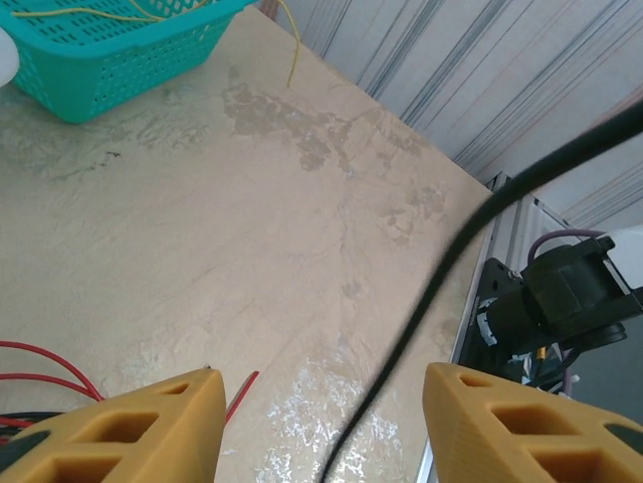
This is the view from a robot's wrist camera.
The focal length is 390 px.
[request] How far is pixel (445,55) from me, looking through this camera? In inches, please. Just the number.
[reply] 22.9
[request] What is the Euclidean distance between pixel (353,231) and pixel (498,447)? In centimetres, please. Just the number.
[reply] 37.4
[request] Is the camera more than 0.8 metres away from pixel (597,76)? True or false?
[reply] False
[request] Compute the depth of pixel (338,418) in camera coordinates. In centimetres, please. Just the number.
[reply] 31.4
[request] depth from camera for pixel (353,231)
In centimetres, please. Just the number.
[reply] 43.0
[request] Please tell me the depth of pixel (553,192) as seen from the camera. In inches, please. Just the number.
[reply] 24.8
